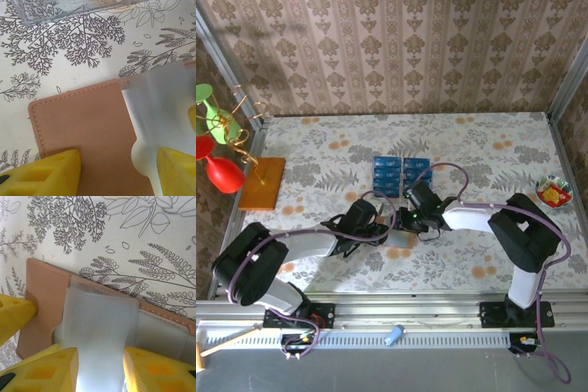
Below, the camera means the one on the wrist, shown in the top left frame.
The approach depth from the fingertips to the card holder at (85, 135) is about 1.1 cm.
For the fingers to line up with the card holder at (85, 135), the hand should shift 2.1 cm to the left.
